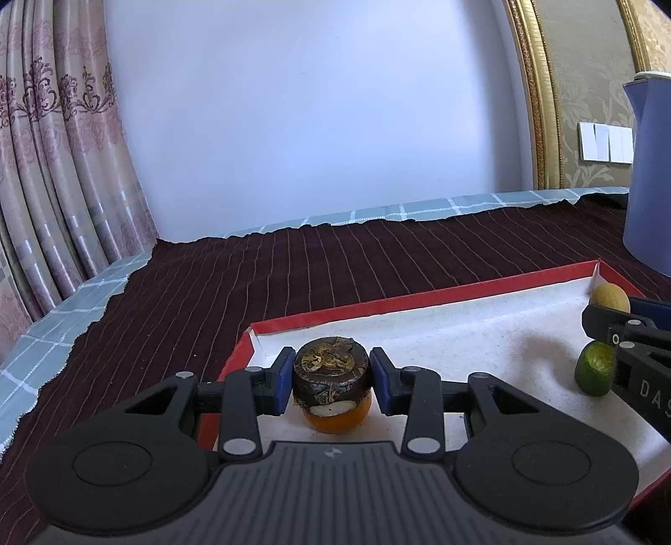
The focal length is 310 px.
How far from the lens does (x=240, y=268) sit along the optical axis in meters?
0.435

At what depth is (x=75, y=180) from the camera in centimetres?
68.8

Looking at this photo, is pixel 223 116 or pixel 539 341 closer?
pixel 539 341

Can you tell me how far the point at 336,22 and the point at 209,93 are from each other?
0.420m

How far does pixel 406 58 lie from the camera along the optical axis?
1.999ft

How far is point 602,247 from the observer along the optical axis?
0.285m

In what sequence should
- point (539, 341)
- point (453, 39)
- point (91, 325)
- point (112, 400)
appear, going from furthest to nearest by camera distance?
1. point (453, 39)
2. point (91, 325)
3. point (112, 400)
4. point (539, 341)

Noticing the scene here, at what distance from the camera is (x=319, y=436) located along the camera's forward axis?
17.7 centimetres

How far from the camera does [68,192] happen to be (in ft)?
2.181

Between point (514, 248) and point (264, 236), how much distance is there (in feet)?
1.316

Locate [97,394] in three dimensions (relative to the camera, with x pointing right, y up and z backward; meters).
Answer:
(-0.243, -0.119, -0.240)

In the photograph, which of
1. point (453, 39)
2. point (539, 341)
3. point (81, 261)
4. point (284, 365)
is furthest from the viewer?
point (81, 261)

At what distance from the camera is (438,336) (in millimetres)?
231

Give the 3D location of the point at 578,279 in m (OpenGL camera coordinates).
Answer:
(0.217, 0.000, -0.215)

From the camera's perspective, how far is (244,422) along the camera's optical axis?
7.0 centimetres

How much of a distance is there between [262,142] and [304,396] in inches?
32.41

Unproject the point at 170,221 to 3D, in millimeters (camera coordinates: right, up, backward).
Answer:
(-583, 207, -1006)

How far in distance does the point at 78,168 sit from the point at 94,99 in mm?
297

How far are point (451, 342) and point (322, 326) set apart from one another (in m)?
0.100

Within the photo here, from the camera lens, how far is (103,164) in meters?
0.839

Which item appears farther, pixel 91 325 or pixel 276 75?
pixel 276 75

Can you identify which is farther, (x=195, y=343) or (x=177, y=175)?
(x=177, y=175)

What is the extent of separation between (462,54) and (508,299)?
26.56 inches
